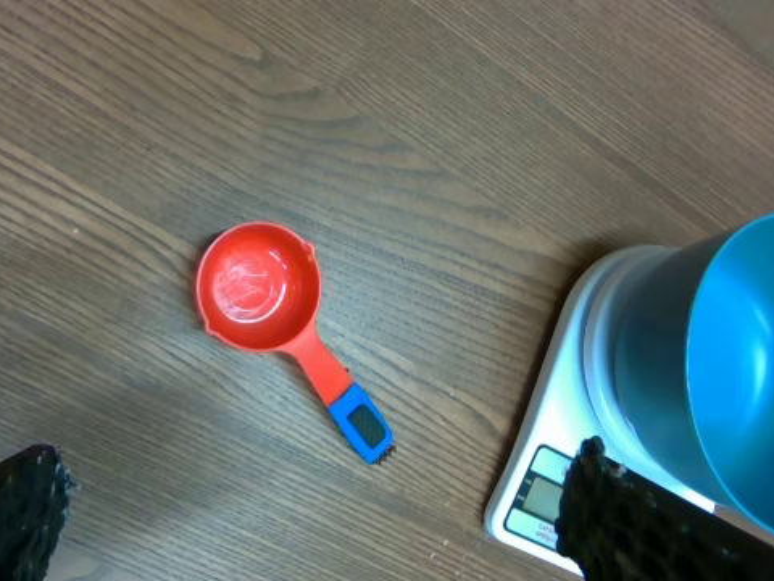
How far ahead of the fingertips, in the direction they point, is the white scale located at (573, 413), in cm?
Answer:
It's 18.1 centimetres.
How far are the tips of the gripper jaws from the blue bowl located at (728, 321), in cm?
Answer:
My estimate: 35.3 centimetres.
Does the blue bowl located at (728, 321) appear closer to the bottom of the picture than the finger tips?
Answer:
No.
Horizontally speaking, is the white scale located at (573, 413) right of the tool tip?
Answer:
Yes.
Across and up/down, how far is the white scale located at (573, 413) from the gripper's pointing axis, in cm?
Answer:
The gripper should go 15.2 centimetres right and 13.4 centimetres down.
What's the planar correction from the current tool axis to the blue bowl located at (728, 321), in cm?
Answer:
To center the blue bowl located at (728, 321) on the tool axis, the gripper moves 26.0 centimetres right and 9.2 centimetres down.
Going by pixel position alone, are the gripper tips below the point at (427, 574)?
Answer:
No.
